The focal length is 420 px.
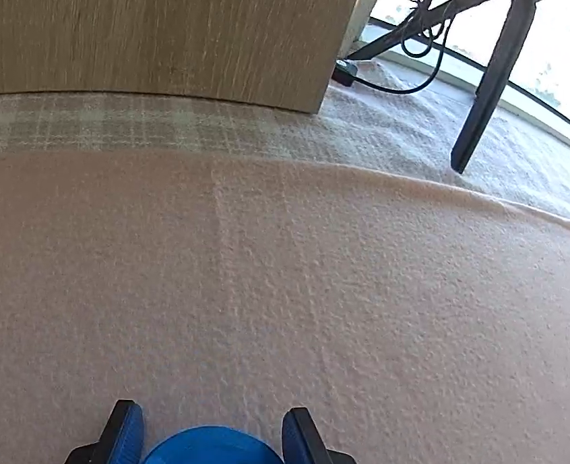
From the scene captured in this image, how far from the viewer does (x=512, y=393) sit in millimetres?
177

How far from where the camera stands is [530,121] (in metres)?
0.48

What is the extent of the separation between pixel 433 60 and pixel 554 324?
0.966ft

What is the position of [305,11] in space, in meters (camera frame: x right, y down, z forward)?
(0.016, -0.124, 0.210)

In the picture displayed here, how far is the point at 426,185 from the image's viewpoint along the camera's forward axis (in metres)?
0.25

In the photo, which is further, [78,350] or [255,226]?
[255,226]

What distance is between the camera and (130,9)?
18.2 centimetres

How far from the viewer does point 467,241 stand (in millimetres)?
234

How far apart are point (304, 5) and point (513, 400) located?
0.23m

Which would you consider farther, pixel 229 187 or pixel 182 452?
pixel 229 187

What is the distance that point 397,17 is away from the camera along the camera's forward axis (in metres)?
0.31

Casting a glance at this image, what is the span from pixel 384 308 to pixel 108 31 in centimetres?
19.1

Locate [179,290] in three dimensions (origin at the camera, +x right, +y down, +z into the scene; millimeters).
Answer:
(-38, 21, 147)

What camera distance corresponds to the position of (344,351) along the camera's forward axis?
0.16 m

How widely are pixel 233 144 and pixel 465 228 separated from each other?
14.7 cm

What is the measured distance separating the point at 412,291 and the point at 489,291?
0.06 m

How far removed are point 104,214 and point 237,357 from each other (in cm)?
7.9

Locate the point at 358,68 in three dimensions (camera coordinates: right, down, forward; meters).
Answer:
(0.065, -0.138, 0.330)

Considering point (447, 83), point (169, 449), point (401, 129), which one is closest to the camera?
point (169, 449)

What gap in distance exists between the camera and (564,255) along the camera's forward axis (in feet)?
0.95

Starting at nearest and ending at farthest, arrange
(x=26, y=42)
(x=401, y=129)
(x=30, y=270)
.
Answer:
(x=30, y=270)
(x=26, y=42)
(x=401, y=129)

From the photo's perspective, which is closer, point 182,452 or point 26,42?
point 182,452

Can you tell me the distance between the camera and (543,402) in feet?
0.60
